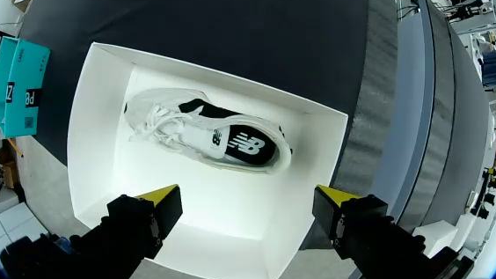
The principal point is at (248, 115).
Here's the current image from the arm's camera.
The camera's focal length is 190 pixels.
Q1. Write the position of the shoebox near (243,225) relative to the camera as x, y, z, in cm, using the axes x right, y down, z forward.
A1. [-1.1, 22.9, 34.9]

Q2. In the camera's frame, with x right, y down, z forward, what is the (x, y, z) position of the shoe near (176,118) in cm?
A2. [-10.5, 0.1, 25.7]

